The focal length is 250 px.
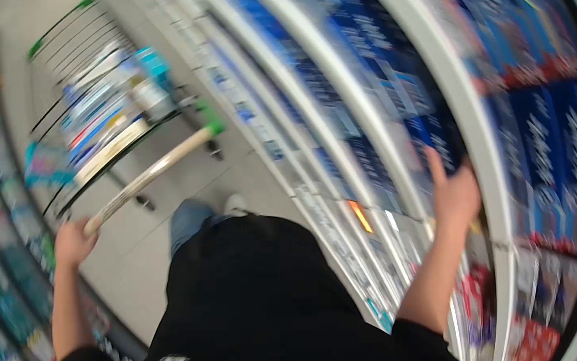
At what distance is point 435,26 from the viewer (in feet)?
0.668

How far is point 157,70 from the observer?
0.473 metres

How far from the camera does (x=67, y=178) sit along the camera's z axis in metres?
0.450

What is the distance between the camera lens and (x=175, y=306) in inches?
18.42

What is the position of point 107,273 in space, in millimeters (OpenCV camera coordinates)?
(-1088, 532, 1099)

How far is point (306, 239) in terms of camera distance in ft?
1.695

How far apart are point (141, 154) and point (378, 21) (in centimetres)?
122.9

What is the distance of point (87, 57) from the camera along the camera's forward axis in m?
0.733

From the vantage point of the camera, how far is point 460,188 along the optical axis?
0.291 metres

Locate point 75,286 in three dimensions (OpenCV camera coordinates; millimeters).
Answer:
(-415, 194, 309)

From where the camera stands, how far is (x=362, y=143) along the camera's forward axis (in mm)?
570

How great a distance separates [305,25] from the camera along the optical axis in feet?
1.281

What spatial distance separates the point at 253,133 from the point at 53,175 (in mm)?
907

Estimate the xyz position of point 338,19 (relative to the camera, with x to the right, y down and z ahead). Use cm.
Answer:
(8.9, -27.5, 34.5)

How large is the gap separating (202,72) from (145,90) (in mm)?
802

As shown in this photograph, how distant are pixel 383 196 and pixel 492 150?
401 millimetres
